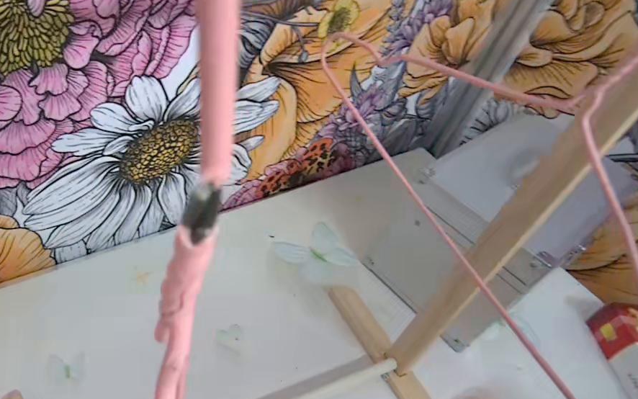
**Question:** How much distance separates the camera from point (42, 157)? I need it in meters.
**Answer:** 0.452

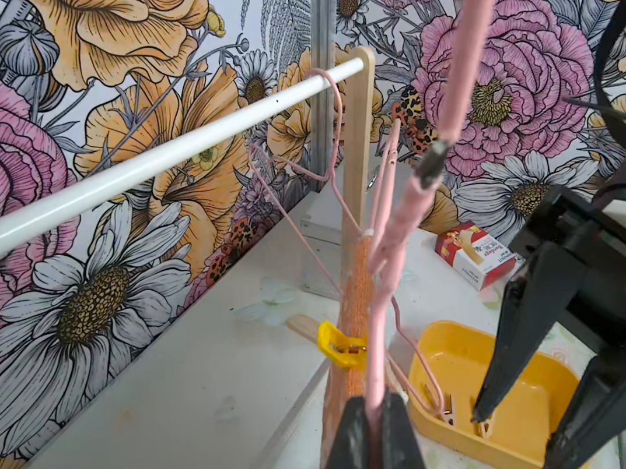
**Question:** How much distance separates the camera from point (517, 94)? I need it in meters.
**Answer:** 0.678

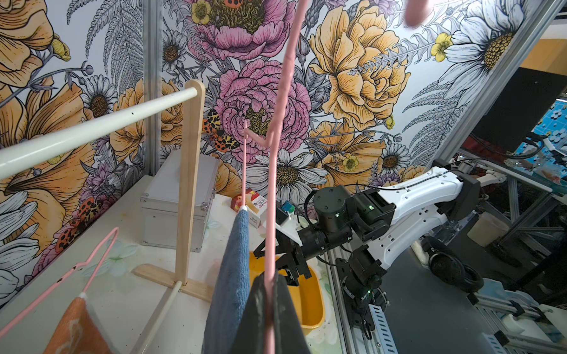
**Question:** How much distance separates the camera from point (492, 12)? I need it in meters.
**Answer:** 0.603

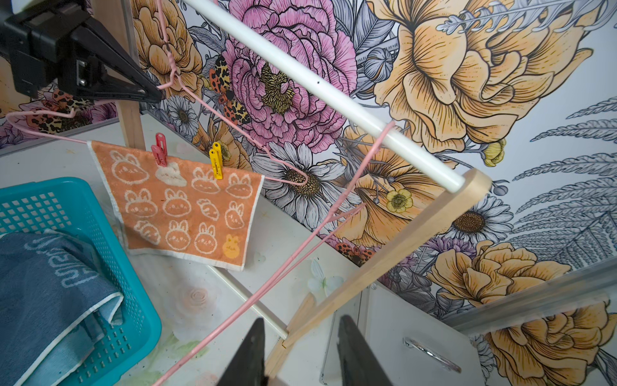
**Question:** How much distance separates the camera from the yellow clothespin at (216, 160)? I need it in meters.
**Answer:** 0.332

